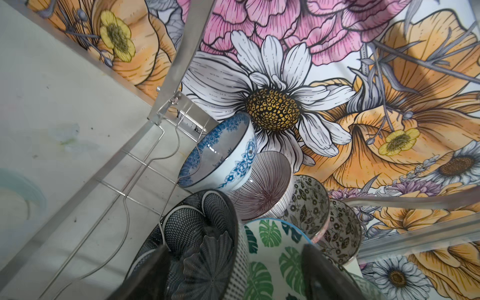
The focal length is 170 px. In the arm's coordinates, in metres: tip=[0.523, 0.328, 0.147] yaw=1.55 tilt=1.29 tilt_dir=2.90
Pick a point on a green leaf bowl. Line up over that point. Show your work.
Green leaf bowl: at (272, 249)
Going straight down, the gripper lands at: (232, 255)
Error right in the picture ≈ 0.103 m
Error up in the picture ≈ 0.034 m
Picture right, in the arm's axes = (cos(yaw), sin(yaw)) = (cos(1.55), sin(1.55)) = (0.021, 1.000)
Picture up, in the arm's axes = (-sin(yaw), cos(yaw)) = (-1.000, 0.021)
Move = error right × picture right + error up × picture up = 0.103 × (0.021, 1.000) + 0.034 × (-1.000, 0.021) = (-0.032, 0.104) m
New position = tip + move = (0.523, 0.328) + (-0.032, 0.104) = (0.491, 0.432) m
Length of the move = √((-0.032)² + 0.104²) = 0.109 m
Lined up already (within 0.02 m)? 0.109 ≥ 0.02, so no
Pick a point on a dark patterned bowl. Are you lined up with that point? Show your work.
Dark patterned bowl: at (197, 234)
Going straight down, the gripper lands at: (232, 255)
Error right in the picture ≈ 0.014 m, ignoring height (the point only appears left of the landing spot because of the viewpoint)
Error up in the picture ≈ 0.037 m
Picture right, in the arm's axes = (cos(yaw), sin(yaw)) = (cos(1.55), sin(1.55)) = (0.021, 1.000)
Picture up, in the arm's axes = (-sin(yaw), cos(yaw)) = (-1.000, 0.021)
Move = error right × picture right + error up × picture up = 0.014 × (0.021, 1.000) + 0.037 × (-1.000, 0.021) = (-0.037, 0.015) m
New position = tip + move = (0.523, 0.328) + (-0.037, 0.015) = (0.486, 0.343) m
Length of the move = √((-0.037)² + 0.015²) = 0.040 m
Lined up (within 0.02 m)? 0.040 ≥ 0.02, so no
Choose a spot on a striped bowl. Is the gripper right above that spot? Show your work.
Striped bowl: at (265, 187)
Going straight down, the gripper lands at: (232, 255)
Error right in the picture ≈ 0.123 m
Error up in the picture ≈ 0.132 m
Picture right, in the arm's axes = (cos(yaw), sin(yaw)) = (cos(1.55), sin(1.55)) = (0.021, 1.000)
Picture up, in the arm's axes = (-sin(yaw), cos(yaw)) = (-1.000, 0.021)
Move = error right × picture right + error up × picture up = 0.123 × (0.021, 1.000) + 0.132 × (-1.000, 0.021) = (-0.129, 0.126) m
New position = tip + move = (0.523, 0.328) + (-0.129, 0.126) = (0.394, 0.454) m
Length of the move = √((-0.129)² + 0.126²) = 0.180 m
Lined up (within 0.02 m)? 0.180 ≥ 0.02, so no
